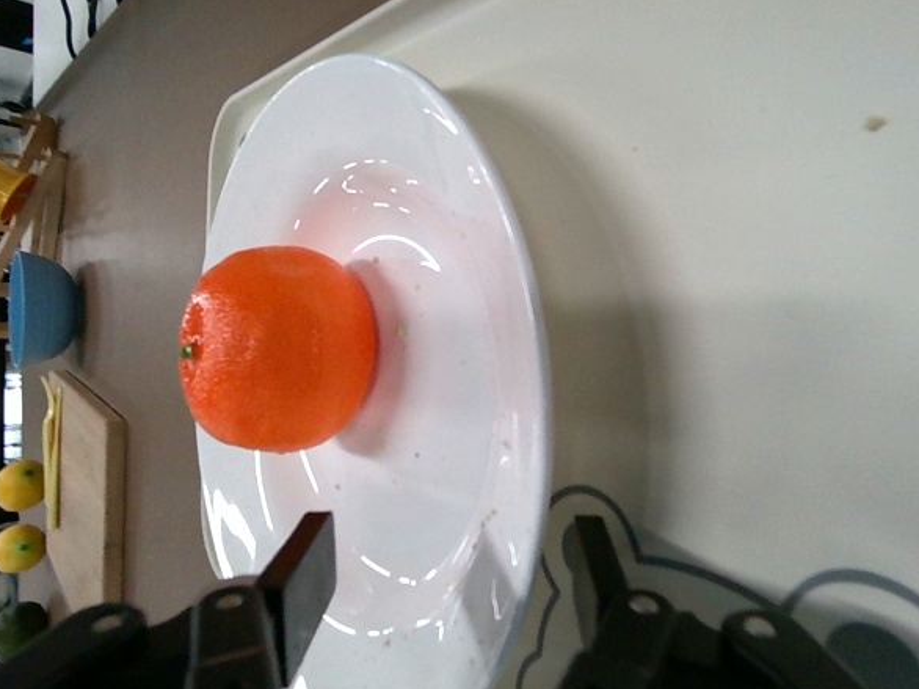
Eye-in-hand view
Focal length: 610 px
Find any tray. Give the pixel, then the depth in cm.
(x=744, y=244), 13 cm
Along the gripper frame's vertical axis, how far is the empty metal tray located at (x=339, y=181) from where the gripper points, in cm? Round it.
no empty metal tray visible
sideways and vertical correction to aim the gripper at the plate located at (x=469, y=413), in cm? Round it.
right: 0 cm, up: 3 cm
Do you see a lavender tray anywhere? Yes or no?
no
